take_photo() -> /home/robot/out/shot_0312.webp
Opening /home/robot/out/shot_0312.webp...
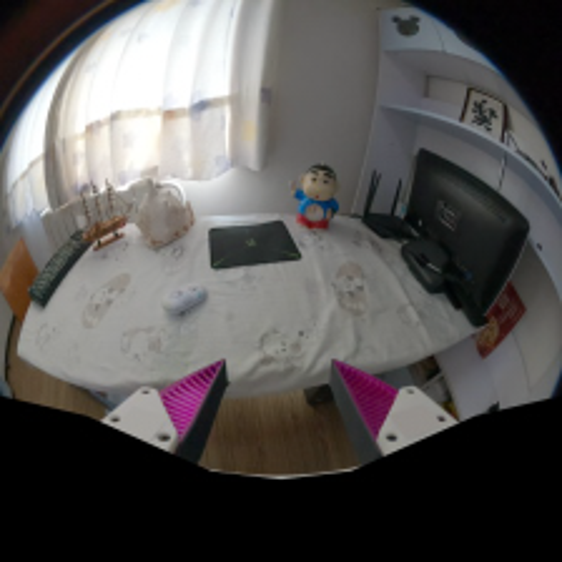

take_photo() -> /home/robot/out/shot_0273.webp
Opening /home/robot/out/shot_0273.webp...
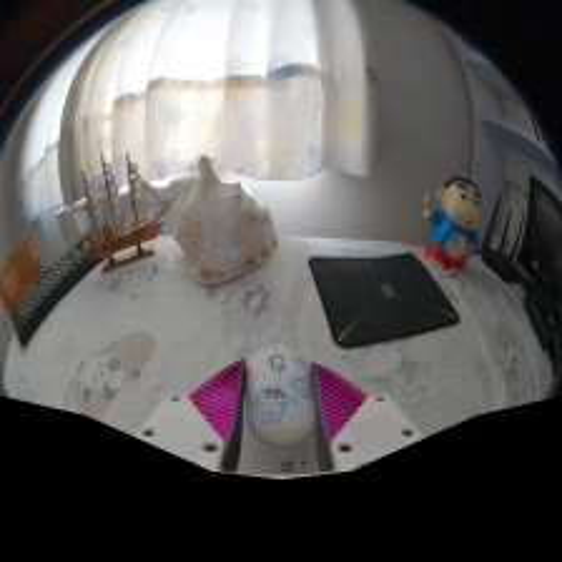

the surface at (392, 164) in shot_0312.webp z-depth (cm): 88.6
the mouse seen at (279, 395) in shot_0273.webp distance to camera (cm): 11.6
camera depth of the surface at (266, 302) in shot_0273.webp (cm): 31.5
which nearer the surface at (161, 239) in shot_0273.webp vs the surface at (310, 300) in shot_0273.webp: surface at (310, 300) in shot_0273.webp
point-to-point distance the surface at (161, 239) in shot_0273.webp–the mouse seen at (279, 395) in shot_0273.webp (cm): 48.1
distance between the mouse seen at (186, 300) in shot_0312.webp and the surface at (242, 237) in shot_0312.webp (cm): 29.6
